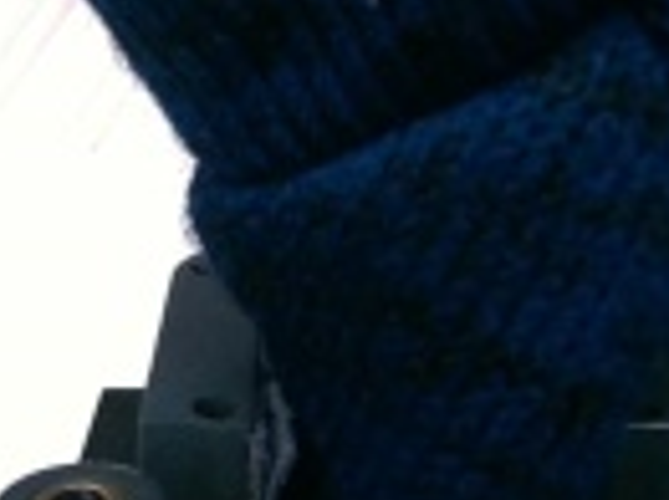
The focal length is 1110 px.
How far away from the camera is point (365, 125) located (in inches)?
2.73

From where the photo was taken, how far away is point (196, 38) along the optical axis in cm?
8.2

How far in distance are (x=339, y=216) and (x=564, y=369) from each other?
0.060 feet

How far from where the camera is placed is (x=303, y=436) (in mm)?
81

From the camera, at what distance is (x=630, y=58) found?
0.082m

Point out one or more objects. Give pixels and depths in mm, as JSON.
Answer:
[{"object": "knit", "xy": [528, 53], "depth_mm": 72}]

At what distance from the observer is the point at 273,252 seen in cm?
7.1

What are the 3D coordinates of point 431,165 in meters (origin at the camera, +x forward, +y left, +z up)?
(0.067, -0.006, 0.005)

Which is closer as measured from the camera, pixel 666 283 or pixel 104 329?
pixel 666 283

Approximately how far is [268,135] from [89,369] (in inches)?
5.75

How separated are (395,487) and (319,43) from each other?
0.104ft

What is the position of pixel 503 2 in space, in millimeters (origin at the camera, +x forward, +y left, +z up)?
(80, -12, 17)

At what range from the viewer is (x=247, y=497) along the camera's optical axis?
8.1cm

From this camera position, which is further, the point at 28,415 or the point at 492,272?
the point at 28,415

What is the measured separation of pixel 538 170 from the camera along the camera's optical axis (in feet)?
0.222

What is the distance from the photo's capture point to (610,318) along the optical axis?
0.072 meters

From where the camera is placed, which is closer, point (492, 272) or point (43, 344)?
point (492, 272)
